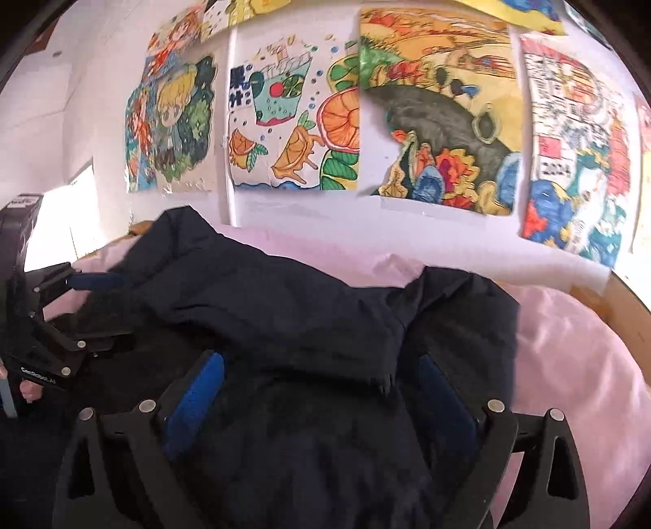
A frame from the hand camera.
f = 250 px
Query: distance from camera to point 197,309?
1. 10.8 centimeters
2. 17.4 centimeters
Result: 2.
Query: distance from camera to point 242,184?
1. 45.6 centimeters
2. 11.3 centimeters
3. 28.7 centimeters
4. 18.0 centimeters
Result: 1.
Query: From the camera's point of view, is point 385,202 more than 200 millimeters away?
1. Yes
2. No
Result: 1.
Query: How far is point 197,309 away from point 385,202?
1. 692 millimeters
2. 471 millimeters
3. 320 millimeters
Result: 3.
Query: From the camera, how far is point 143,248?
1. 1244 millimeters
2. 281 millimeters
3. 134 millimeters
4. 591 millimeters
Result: 2.
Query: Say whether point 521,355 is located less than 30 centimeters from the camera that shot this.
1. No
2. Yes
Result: 2.
